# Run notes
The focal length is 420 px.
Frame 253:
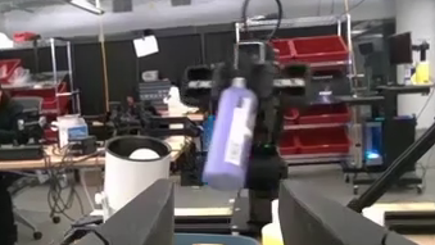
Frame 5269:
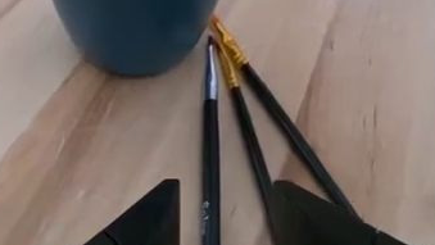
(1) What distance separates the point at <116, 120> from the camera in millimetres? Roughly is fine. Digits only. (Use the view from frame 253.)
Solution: 2264
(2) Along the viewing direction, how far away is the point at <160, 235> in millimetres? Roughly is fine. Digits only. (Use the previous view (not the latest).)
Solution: 86
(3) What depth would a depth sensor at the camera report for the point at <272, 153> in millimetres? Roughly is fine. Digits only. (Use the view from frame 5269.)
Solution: 164
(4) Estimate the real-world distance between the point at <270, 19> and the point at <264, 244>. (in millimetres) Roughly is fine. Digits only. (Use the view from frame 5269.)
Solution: 114
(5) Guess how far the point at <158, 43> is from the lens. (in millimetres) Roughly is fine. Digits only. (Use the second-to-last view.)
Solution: 4593
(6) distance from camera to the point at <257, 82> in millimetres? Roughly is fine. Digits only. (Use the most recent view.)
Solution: 180
